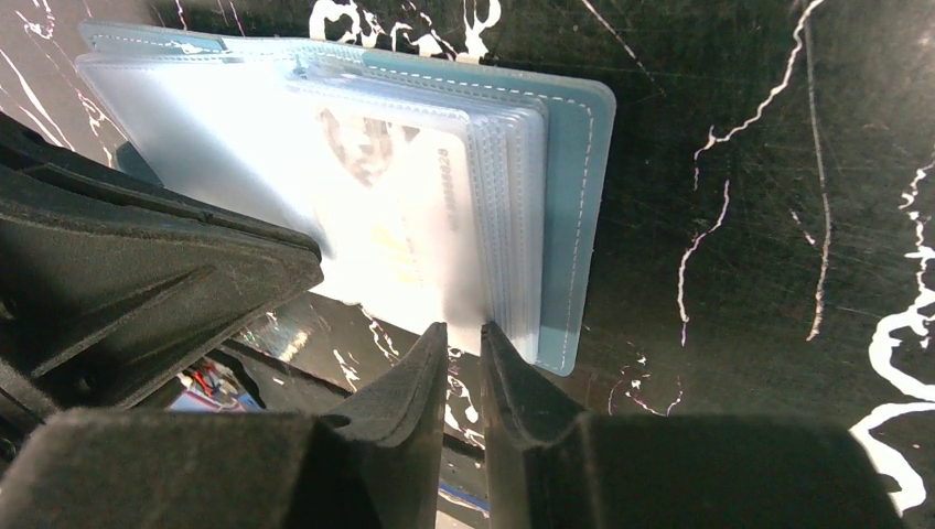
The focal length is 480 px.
**Are my finger tips less than 89 millimeters off from the printed card located at (386, 198)? Format: JSON**
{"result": true}

